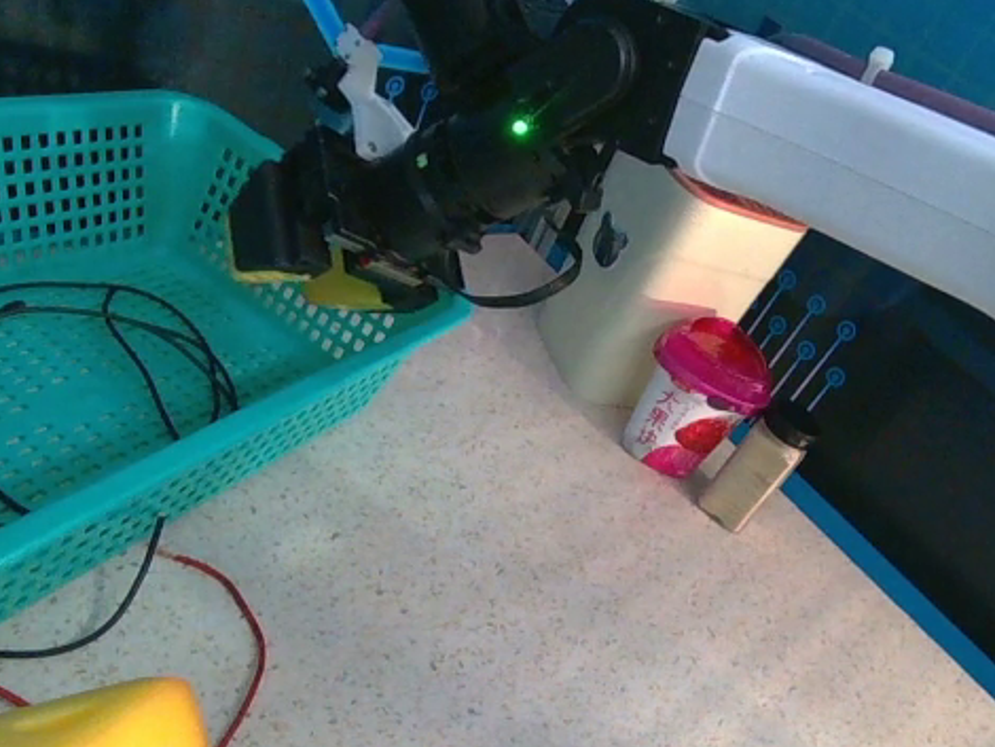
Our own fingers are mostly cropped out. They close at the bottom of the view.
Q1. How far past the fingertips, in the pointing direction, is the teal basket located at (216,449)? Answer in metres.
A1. Something like 0.233 m.

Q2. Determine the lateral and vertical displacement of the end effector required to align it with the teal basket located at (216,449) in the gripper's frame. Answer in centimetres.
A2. The gripper should go 16.6 cm to the left and 9.3 cm down.

